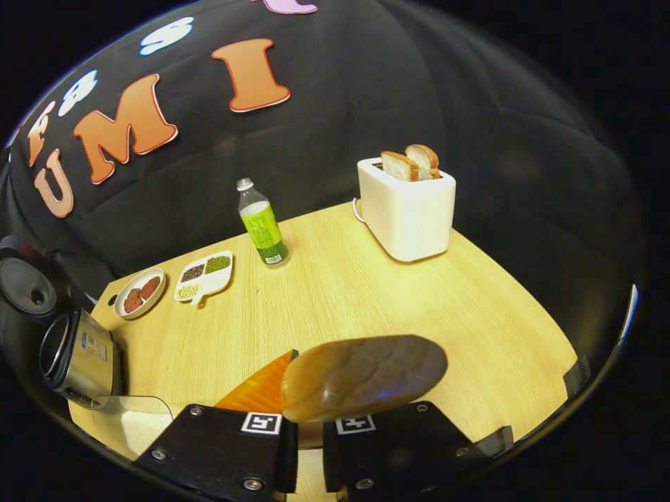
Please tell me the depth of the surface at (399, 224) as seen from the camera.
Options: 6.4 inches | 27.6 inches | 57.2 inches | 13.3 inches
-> 13.3 inches
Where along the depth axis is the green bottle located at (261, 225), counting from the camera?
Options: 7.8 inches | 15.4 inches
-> 15.4 inches
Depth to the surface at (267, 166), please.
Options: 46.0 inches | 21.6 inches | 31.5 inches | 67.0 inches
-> 21.6 inches
